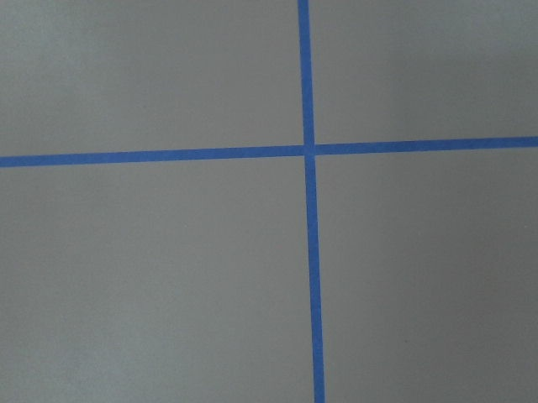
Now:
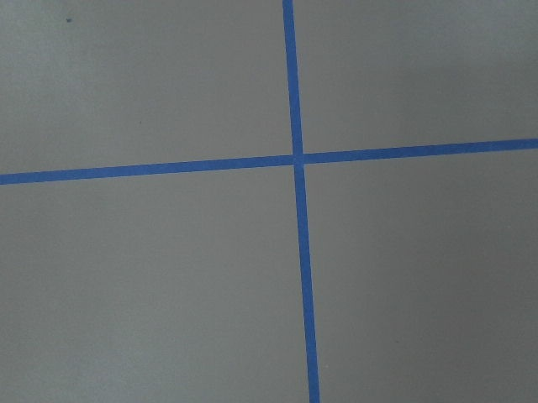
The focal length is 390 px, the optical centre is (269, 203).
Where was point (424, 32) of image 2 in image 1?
[445, 19]
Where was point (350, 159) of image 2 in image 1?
[363, 152]
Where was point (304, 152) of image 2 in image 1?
[316, 142]
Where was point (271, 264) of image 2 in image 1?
[278, 258]
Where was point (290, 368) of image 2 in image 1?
[294, 364]
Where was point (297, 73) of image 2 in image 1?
[310, 59]
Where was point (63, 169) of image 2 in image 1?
[62, 153]
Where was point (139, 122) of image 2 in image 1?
[142, 106]
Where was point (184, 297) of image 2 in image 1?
[187, 290]
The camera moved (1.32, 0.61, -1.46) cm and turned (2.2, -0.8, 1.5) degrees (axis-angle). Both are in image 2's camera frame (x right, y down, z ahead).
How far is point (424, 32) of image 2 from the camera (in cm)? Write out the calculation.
Match in image 1: (445, 19)
Lens distortion: small
Without the rotation = (445, 19) rotated by (-2.2, 0.8, -1.5) degrees = (444, 31)
Shift in x = 444 - 424 = 20 px
Pixels from centre = 444 - 269 = 175 px
Depth = (focal length * move right - pixels from centre * move ahead) / shift = (390 * 1.32 - 175 * (-1.46)) / 20 = (514.8 - (-255.5)) / 20 = 770.3 / 20 = 38.5 cm
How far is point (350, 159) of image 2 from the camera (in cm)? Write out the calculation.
Match in image 1: (363, 152)
Lens distortion: small
Without the rotation = (363, 152) rotated by (-2.2, 0.8, -1.5) degrees = (367, 165)
Shift in x = 367 - 350 = 17 px
Pixels from centre = 367 - 269 = 98 px
Depth = (focal length * move right - pixels from centre * move ahead) / shift = (390 * 1.32 - 98 * (-1.46)) / 17 = (514.8 - (-143.08)) / 17 = 657.88 / 17 = 38.7 cm
